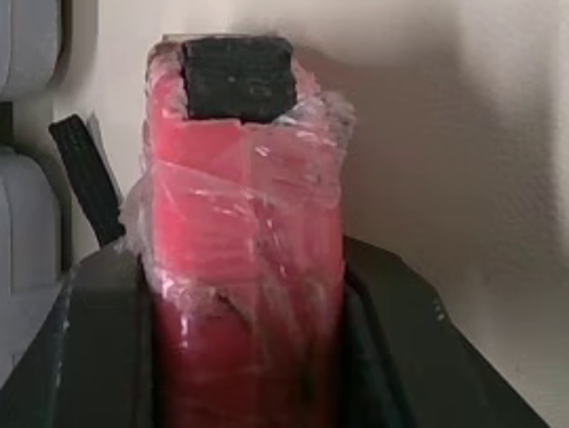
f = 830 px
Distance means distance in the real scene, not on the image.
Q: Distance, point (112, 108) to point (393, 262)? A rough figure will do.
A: 8 cm or so.
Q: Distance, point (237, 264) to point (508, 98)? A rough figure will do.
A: 4 cm or so.
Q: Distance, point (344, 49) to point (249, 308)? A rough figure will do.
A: 5 cm or so.
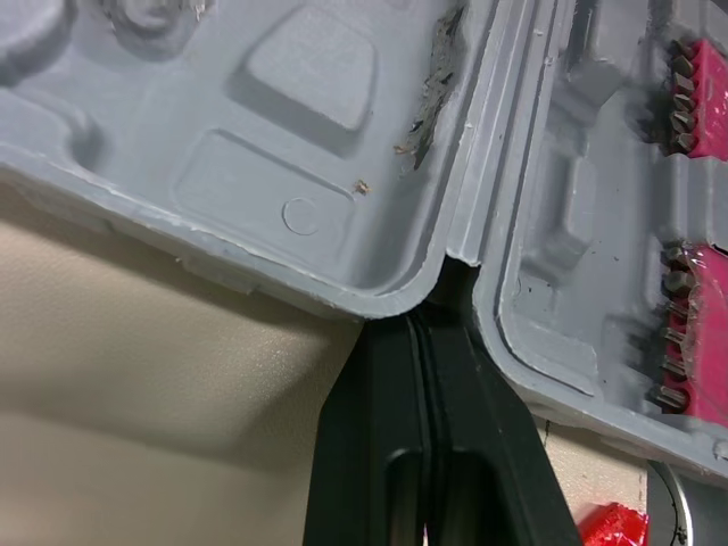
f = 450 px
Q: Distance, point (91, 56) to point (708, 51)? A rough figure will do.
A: 17 cm or so.
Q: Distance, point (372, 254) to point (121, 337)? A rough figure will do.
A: 5 cm or so.
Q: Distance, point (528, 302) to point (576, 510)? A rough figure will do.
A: 5 cm or so.
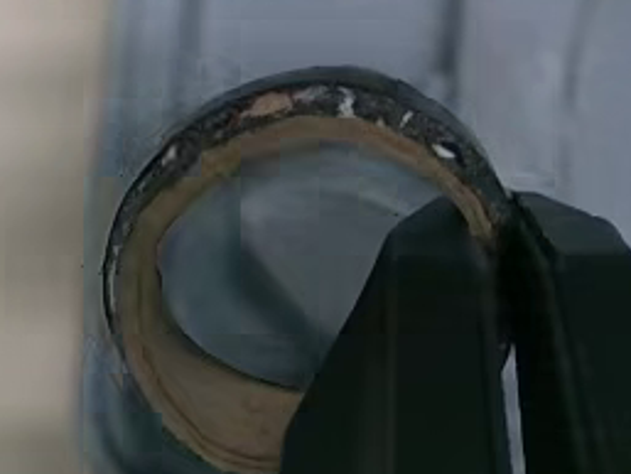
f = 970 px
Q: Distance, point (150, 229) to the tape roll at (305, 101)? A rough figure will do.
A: 2 cm or so.
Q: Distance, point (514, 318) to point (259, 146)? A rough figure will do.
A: 3 cm or so.
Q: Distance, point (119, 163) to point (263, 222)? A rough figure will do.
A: 2 cm or so.
